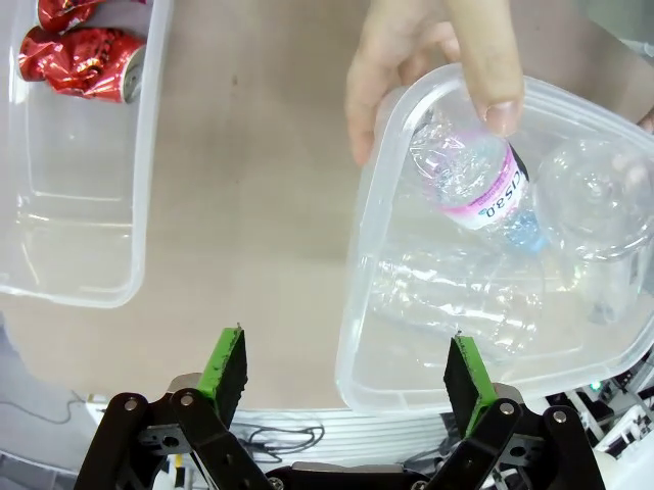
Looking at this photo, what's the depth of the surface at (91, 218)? 321 mm
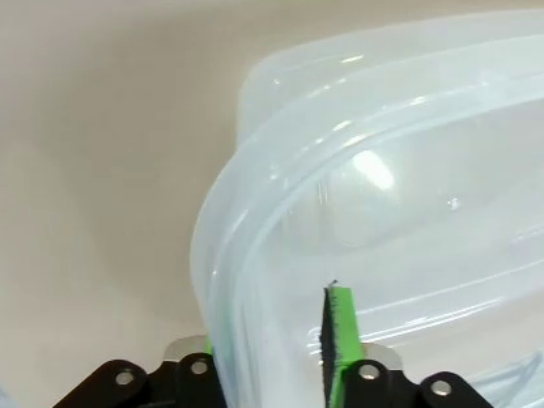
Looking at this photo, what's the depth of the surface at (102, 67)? 152 mm
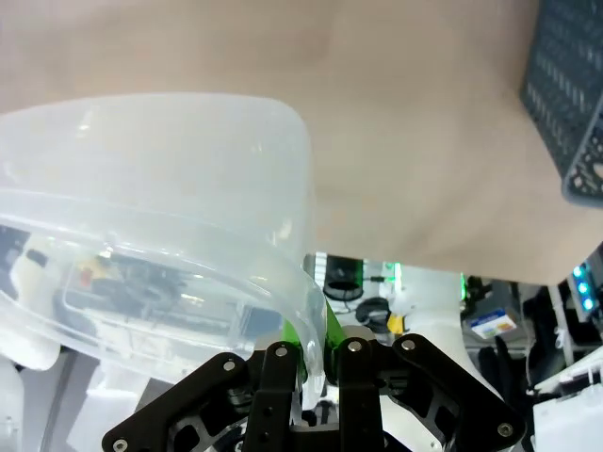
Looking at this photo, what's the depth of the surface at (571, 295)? 1573 mm
